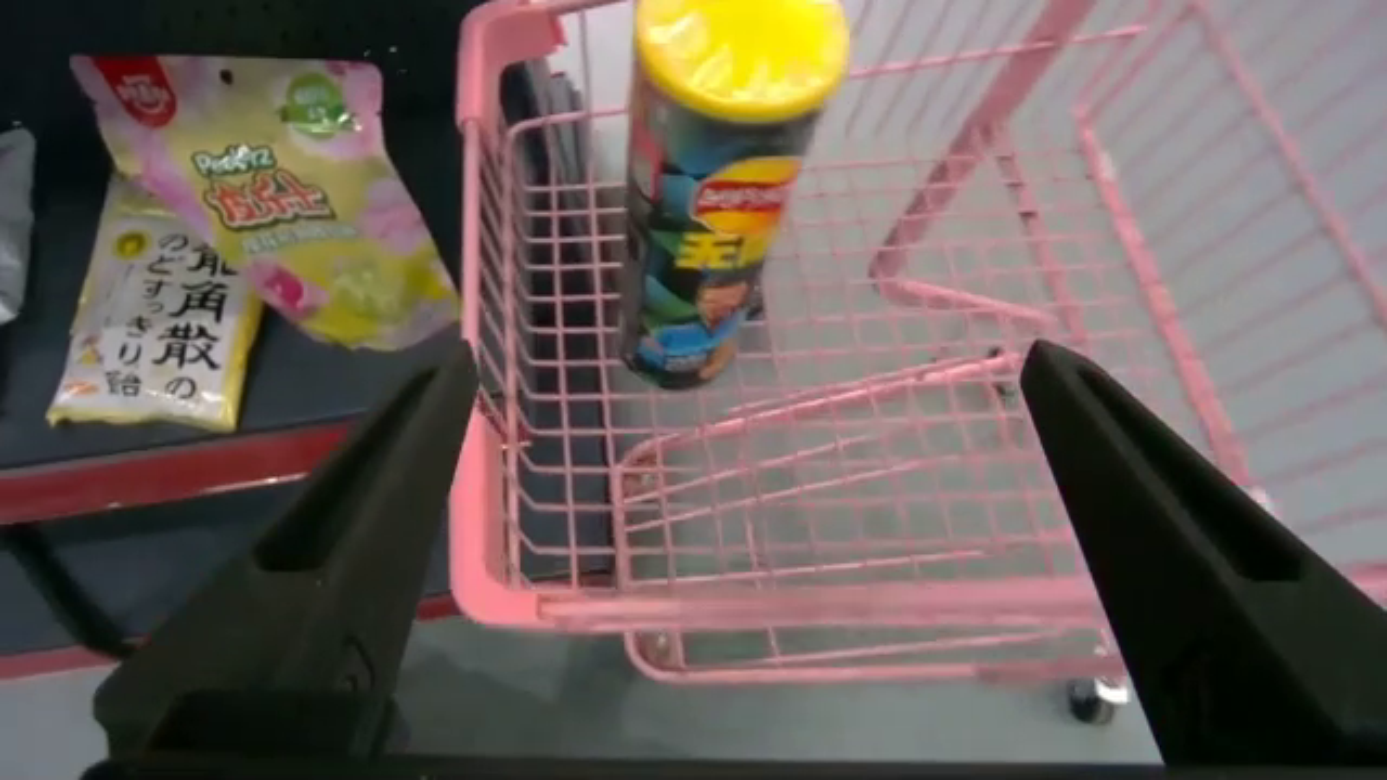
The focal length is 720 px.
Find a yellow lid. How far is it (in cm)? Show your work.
Location: (744, 57)
Edges: (642, 61), (846, 61)
Apparent size = 846 − 642 = 204 px
True size ≈ 6.5 cm
Distance from the camera = focal length × true size ÷ apparent size = 720 × 6.5 ÷ 204 = 22.9 cm
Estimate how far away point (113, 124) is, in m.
0.402
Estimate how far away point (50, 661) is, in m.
0.866
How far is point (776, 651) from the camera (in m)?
0.855
